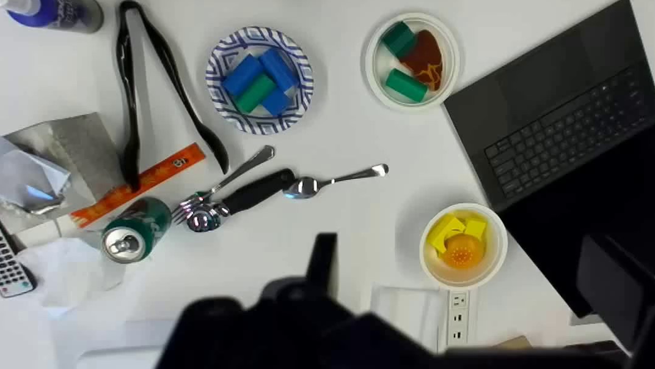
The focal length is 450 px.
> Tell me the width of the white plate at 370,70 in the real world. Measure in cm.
around 16 centimetres
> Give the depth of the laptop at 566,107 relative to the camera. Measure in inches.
around 30 inches
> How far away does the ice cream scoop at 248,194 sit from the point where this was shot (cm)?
around 70 centimetres
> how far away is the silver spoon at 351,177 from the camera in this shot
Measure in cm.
around 74 centimetres
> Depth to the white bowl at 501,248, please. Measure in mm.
around 785 millimetres
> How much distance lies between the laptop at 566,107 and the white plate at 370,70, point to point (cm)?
around 35 centimetres
